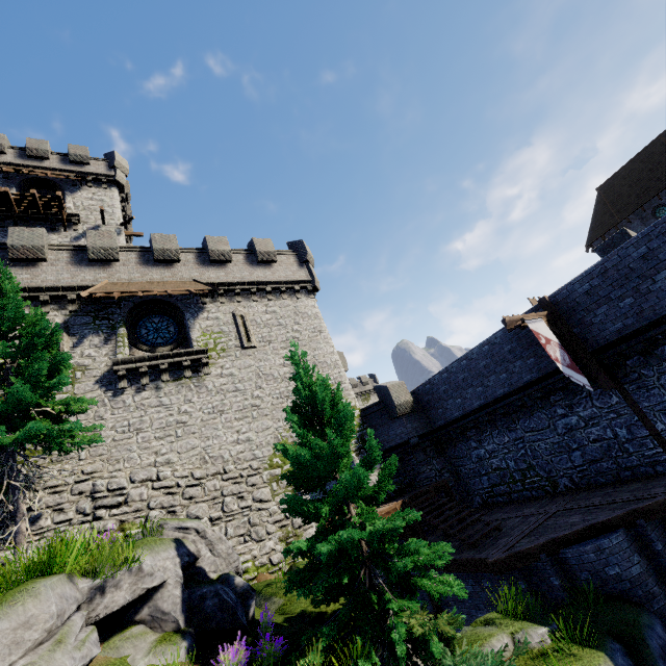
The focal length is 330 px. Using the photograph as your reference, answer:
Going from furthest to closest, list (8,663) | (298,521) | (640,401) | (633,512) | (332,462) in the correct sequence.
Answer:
(298,521) → (640,401) → (633,512) → (332,462) → (8,663)

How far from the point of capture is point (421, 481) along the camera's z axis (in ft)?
59.1

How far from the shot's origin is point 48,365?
9.75m

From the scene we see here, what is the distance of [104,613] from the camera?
633 centimetres

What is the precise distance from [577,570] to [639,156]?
1651 inches

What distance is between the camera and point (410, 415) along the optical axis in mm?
19156

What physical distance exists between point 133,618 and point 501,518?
43.2ft

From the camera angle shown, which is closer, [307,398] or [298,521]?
[307,398]

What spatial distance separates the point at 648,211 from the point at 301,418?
4004cm

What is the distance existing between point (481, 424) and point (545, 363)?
4.97m

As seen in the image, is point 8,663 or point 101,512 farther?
point 101,512

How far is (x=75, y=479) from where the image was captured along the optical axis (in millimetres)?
12422

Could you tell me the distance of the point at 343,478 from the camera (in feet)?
24.1

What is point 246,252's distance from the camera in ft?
71.8

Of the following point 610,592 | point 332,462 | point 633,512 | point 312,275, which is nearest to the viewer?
point 332,462

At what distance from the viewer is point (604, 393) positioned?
12477mm

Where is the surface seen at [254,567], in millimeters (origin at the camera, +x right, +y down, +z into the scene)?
(-3017, 9012, 12789)

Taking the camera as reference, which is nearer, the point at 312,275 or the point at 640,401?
the point at 640,401

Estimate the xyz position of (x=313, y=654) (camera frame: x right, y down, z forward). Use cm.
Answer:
(-38, 630, 653)

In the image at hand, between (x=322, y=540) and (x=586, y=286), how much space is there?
12.4m

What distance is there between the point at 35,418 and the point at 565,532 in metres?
17.0

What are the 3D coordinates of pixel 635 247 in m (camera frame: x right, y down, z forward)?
(9.94, -2.82, 10.95)

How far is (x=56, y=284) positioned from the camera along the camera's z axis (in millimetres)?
15875
